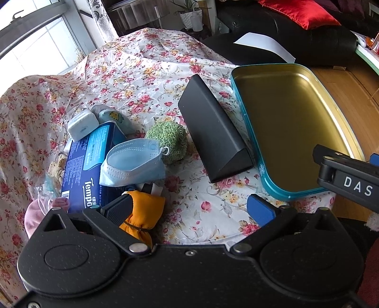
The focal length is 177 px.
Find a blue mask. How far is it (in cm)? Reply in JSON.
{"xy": [132, 163], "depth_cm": 18.5}
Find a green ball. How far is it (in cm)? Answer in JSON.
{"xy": [171, 140], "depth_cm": 21.8}
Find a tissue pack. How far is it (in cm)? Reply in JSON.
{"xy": [88, 166], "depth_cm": 21.2}
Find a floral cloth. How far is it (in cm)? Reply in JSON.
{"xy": [132, 71], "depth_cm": 42.9}
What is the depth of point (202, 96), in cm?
24.0
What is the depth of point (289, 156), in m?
0.247
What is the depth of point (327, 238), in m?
0.051
